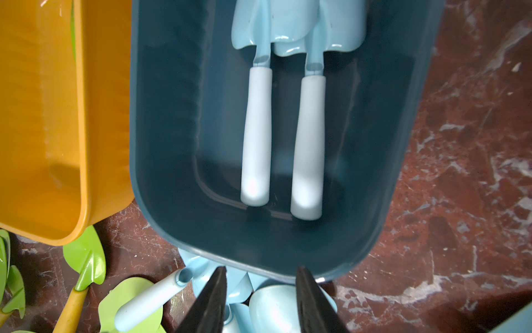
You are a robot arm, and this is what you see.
Which horizontal and vertical shift centers the end effector on the pale handle at 309,153? In centimeters, please. Roughly is fine.
4 centimeters right and 3 centimeters up.
Align with the shovel at 84,254: left or right?
Left.
What is the depth gap between the gripper fingertips and the pale handle at 309,153, along the approach direction only? In centimeters, please. Roughly is fine.
7 centimeters.
